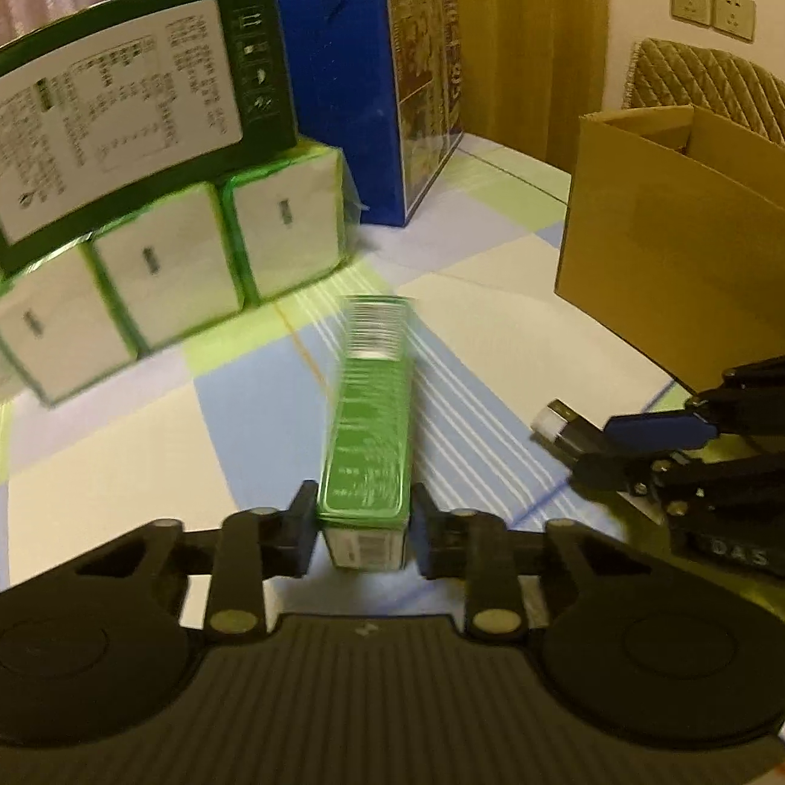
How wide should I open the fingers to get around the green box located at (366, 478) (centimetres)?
about 2.8 centimetres
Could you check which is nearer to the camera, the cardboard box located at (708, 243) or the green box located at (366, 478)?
the green box
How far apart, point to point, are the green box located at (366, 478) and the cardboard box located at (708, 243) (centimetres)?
about 20.5 centimetres
